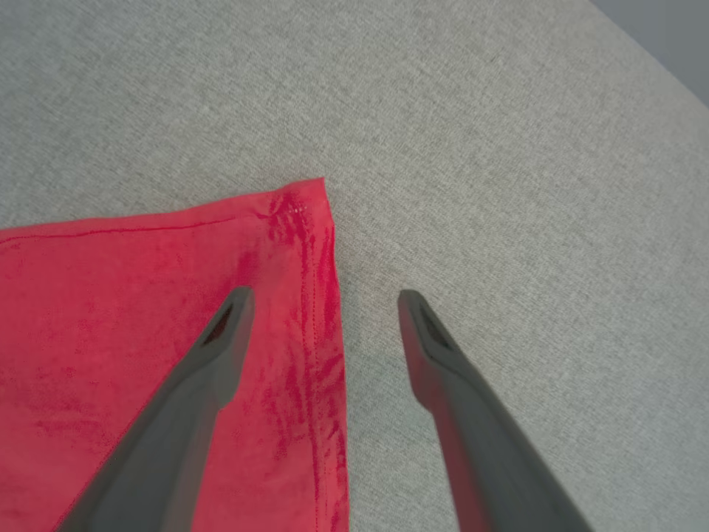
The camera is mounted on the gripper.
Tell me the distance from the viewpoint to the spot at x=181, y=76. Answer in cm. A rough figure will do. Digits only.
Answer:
15
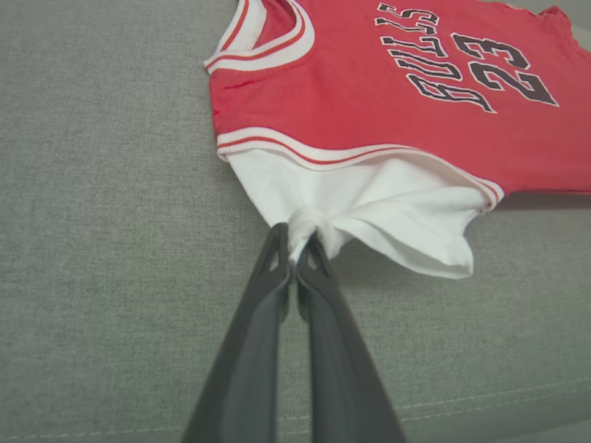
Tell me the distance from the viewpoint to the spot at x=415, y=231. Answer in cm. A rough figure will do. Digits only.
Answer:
15
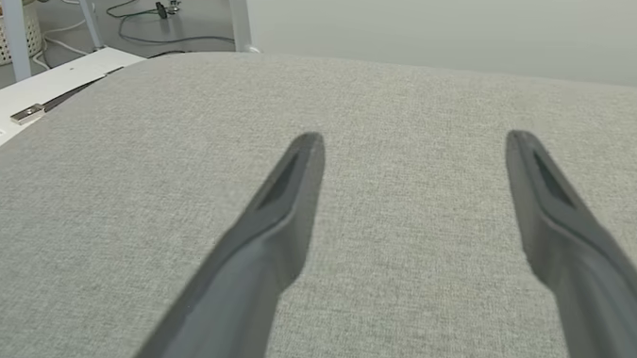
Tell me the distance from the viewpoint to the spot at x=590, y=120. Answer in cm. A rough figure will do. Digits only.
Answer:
35
